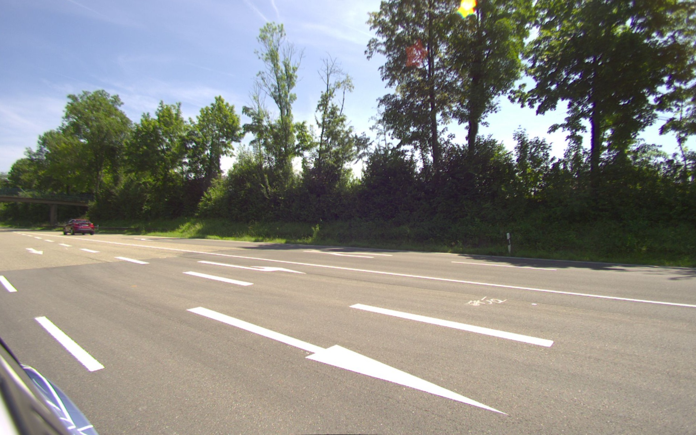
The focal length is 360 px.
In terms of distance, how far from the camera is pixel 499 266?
1065 cm

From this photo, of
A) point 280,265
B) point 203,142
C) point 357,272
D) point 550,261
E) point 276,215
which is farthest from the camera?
point 203,142

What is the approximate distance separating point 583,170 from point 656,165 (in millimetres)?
2931

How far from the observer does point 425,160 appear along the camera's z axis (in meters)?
23.9

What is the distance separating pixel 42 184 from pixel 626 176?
300 ft

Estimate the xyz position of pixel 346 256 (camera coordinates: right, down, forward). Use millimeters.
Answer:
(153, 1492, 14010)

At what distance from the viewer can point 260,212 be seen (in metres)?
31.5

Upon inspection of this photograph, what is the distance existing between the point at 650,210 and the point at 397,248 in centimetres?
1079

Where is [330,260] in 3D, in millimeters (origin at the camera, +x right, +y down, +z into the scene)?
(-419, 1465, 12446)

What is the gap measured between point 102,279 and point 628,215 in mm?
19548

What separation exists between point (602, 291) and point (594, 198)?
1207cm

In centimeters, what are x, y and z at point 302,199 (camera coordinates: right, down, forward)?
(-320, -126, 2850)

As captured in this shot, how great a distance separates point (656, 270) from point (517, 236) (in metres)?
7.51

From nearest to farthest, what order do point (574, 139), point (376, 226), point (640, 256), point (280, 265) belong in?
1. point (280, 265)
2. point (640, 256)
3. point (574, 139)
4. point (376, 226)

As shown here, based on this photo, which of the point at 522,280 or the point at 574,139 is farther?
the point at 574,139

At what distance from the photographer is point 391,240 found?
2150 centimetres

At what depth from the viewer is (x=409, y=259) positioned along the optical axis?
12.6 meters

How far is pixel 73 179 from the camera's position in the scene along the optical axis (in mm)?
61442

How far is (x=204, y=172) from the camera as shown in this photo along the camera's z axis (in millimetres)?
43021

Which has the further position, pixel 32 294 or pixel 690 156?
pixel 690 156

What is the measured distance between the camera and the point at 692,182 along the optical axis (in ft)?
47.2

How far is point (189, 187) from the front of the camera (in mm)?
40568

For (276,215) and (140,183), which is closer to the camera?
(276,215)
